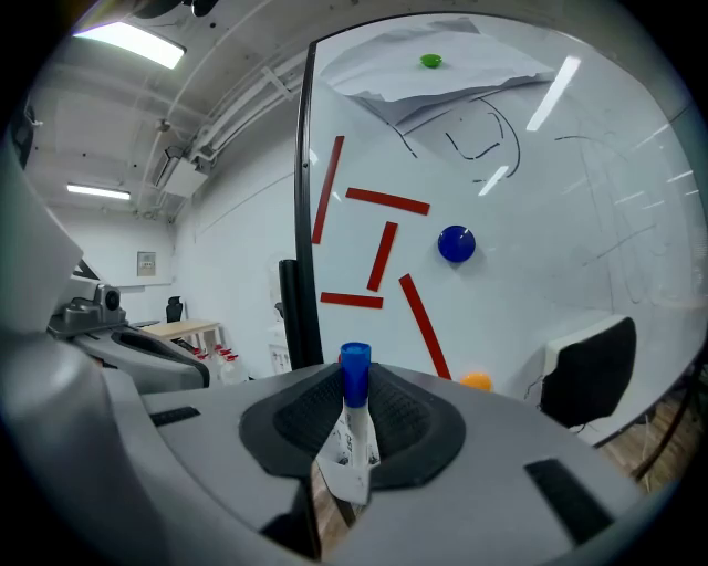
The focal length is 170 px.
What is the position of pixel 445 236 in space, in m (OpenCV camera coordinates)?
(0.070, -0.035, 0.119)

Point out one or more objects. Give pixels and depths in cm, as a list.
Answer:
- marker (351, 426): 10.2 cm

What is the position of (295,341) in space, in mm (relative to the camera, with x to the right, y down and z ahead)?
(-66, 66, 173)

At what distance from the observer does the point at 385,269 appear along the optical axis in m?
0.145

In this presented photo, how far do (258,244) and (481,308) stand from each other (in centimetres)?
177.0

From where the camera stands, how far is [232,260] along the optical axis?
1.669 metres

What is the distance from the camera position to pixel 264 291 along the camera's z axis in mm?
1444

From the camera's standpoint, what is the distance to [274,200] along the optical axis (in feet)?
4.610

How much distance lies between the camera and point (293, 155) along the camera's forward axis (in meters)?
1.331

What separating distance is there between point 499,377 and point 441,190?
17.4 centimetres

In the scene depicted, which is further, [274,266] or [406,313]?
[274,266]

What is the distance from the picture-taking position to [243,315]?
5.237 feet

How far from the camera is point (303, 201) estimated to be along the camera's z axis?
0.564 feet

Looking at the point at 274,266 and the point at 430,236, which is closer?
the point at 430,236

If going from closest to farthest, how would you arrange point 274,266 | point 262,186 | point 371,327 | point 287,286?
1. point 371,327
2. point 287,286
3. point 274,266
4. point 262,186

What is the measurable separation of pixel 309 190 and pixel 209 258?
2.715 metres

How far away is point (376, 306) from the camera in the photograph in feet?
0.489

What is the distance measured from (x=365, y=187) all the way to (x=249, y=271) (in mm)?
1771
